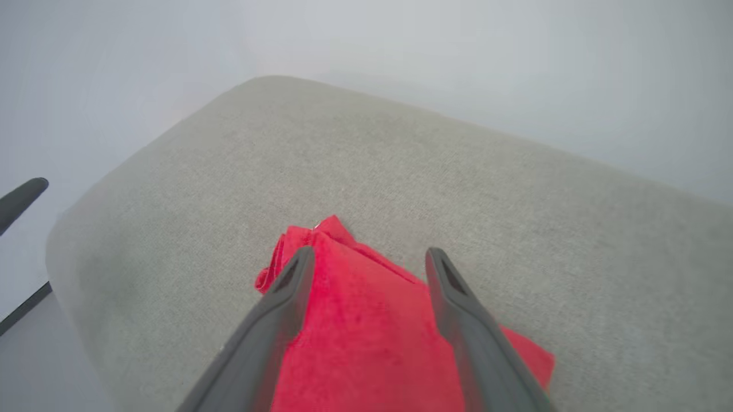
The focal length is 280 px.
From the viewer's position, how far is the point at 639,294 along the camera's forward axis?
20.9cm

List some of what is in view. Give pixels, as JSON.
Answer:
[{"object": "garment", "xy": [366, 332]}]

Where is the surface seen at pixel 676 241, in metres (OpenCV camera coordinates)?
(0.269, 0.012, 0.233)

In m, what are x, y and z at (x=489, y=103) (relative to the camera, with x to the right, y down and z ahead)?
(0.230, -0.235, 0.527)

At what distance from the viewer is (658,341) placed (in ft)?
0.618

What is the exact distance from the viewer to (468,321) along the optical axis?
0.074 m

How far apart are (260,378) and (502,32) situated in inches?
21.88

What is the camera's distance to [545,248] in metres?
0.242

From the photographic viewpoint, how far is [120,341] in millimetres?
285

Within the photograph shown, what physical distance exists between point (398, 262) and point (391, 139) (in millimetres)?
185

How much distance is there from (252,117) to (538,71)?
46.6 cm

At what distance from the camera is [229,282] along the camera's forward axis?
0.925ft

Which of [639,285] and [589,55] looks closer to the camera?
[639,285]

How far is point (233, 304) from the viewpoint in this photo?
0.881 feet

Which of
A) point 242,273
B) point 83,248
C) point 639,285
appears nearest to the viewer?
point 639,285

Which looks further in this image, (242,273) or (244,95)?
(244,95)

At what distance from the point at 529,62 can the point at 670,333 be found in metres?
0.424

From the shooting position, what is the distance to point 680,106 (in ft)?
1.174
